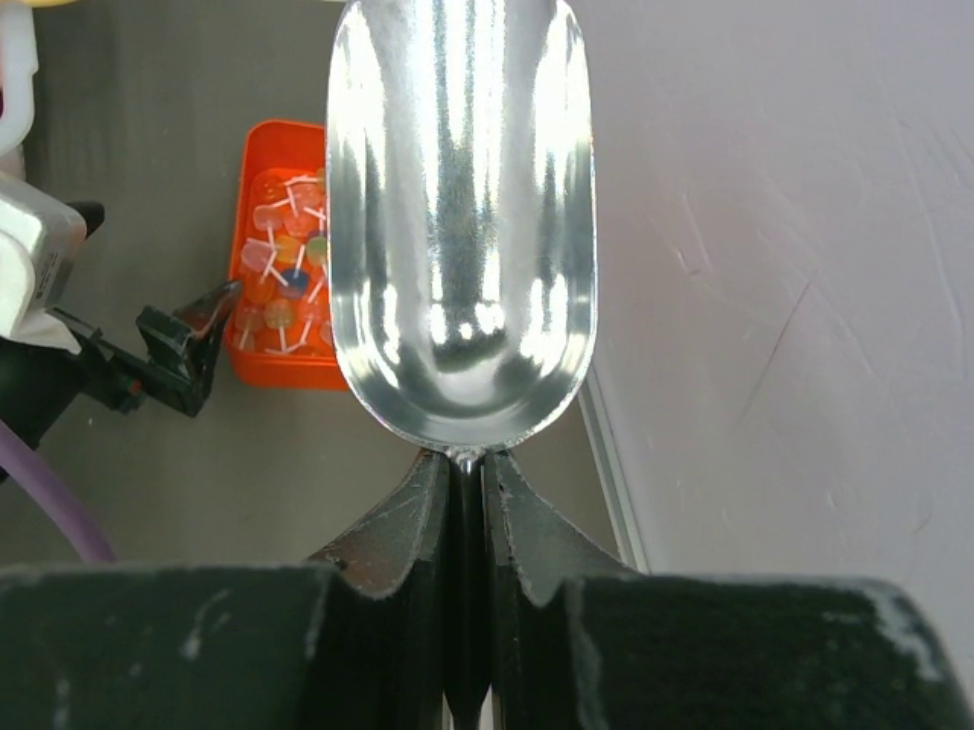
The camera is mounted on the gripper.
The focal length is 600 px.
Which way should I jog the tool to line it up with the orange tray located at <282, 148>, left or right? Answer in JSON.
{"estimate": "left"}
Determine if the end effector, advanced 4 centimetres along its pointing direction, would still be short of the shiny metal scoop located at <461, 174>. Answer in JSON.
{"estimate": false}
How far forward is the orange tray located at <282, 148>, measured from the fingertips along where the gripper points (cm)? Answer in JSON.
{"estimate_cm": 34.3}
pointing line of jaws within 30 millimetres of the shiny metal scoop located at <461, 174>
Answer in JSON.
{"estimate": false}
